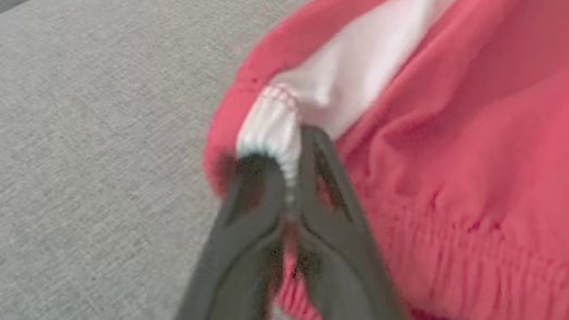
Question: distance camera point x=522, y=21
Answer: 0.170m

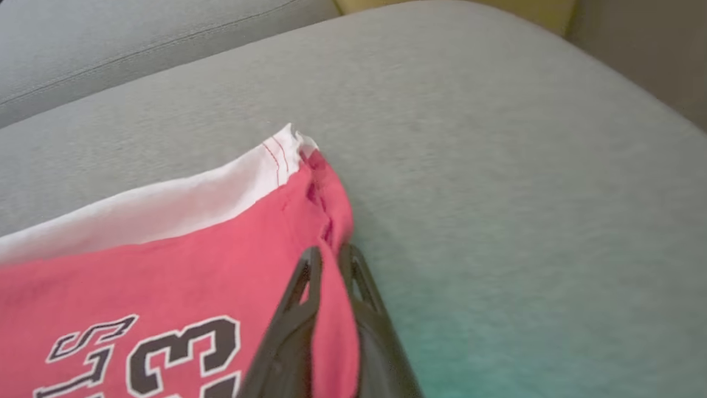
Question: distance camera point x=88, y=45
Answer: 0.437m

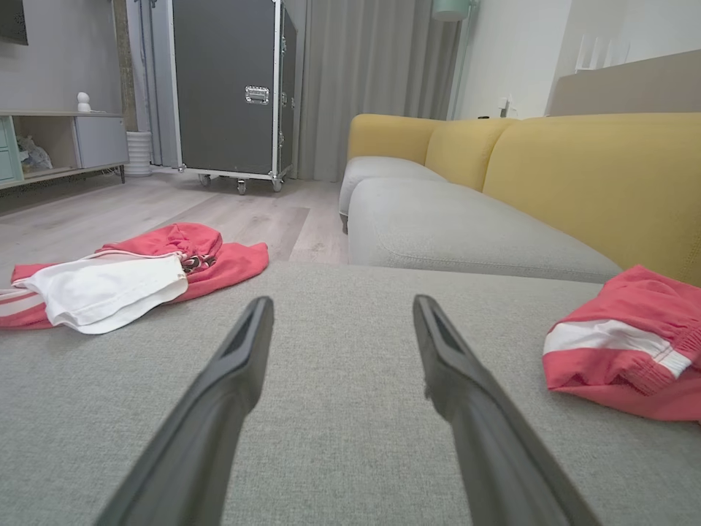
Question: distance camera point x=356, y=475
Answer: 0.204m

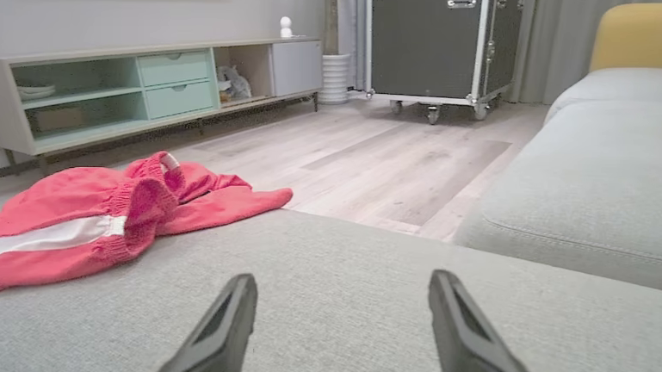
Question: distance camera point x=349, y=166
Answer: 1.978m

